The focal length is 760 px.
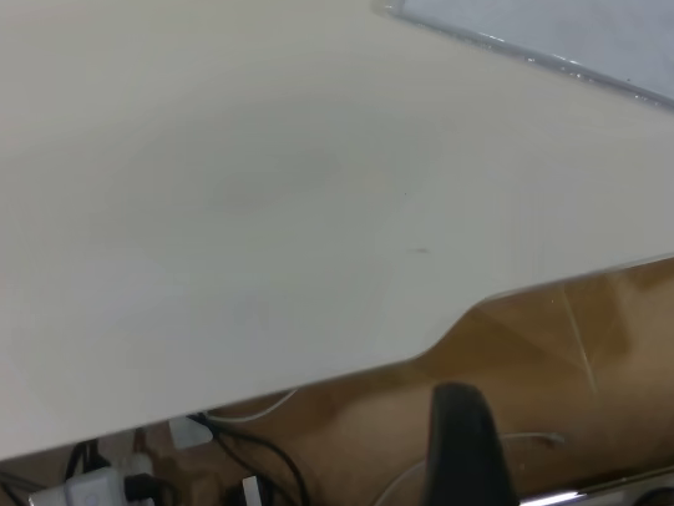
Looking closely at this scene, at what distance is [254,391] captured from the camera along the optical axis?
17.22 inches

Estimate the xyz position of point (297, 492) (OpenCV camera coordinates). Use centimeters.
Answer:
(-6.3, 38.0, 120.5)

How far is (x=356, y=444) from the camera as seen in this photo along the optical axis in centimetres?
122.1

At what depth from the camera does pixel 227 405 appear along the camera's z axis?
1.444 feet

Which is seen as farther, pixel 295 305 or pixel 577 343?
pixel 577 343

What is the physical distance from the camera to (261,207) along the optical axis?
460mm

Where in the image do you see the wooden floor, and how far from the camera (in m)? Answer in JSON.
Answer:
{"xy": [599, 352], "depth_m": 1.238}

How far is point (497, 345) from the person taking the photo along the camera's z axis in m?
1.238

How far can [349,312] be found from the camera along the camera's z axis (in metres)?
0.448

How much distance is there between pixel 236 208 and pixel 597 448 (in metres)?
0.945

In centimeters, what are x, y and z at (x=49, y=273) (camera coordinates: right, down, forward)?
(-16.9, 1.2, 45.1)

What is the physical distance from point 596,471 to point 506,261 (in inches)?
34.45

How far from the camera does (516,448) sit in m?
1.208

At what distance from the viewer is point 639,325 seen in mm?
1249

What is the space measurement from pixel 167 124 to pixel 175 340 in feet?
0.438

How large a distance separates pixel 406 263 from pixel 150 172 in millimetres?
165

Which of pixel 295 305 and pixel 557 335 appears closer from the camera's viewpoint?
pixel 295 305
